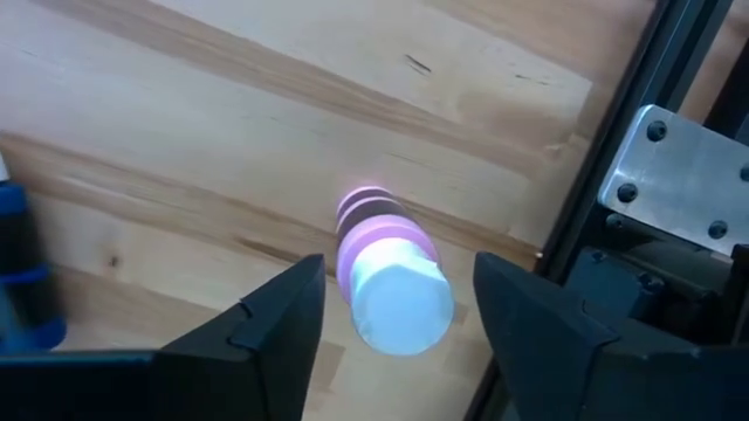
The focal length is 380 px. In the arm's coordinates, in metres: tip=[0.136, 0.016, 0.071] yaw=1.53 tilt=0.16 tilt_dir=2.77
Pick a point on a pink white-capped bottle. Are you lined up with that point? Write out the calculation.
Pink white-capped bottle: pixel (391, 287)
Spot straight below the gripper: (410, 271)
Offset right in the picture ≈ -0.007 m
Offset up in the picture ≈ 0.002 m
Picture right, in the arm's axes = (cos(yaw), sin(yaw)) = (cos(1.53), sin(1.53)) = (0.041, 0.999)
Picture up, in the arm's axes = (-sin(yaw), cos(yaw)) = (-0.999, 0.041)
Move = offset right · picture right + offset up · picture up = -0.007 · (0.041, 0.999) + 0.002 · (-0.999, 0.041) = (-0.002, -0.007) m
Goal = tip + move = (0.136, 0.016) + (-0.002, -0.007) = (0.134, 0.009) m
Distance to move = √((-0.002)² + (-0.007)²) = 0.007 m
Lined up (within 0.02 m)? 0.007 < 0.02, so yes
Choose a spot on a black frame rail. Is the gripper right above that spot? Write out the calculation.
Black frame rail: pixel (609, 222)
Spot straight below the gripper: (410, 271)
Offset right in the picture ≈ 0.103 m
Offset up in the picture ≈ -0.003 m
Picture right, in the arm's axes = (cos(yaw), sin(yaw)) = (cos(1.53), sin(1.53)) = (0.041, 0.999)
Picture up, in the arm's axes = (-sin(yaw), cos(yaw)) = (-0.999, 0.041)
Move = offset right · picture right + offset up · picture up = 0.103 · (0.041, 0.999) + (-0.003) · (-0.999, 0.041) = (0.007, 0.103) m
Goal = tip + move = (0.136, 0.016) + (0.007, 0.103) = (0.143, 0.119) m
Distance to move = √(0.007² + 0.103²) = 0.103 m
Lined up (within 0.02 m)? 0.103 ≥ 0.02, so no
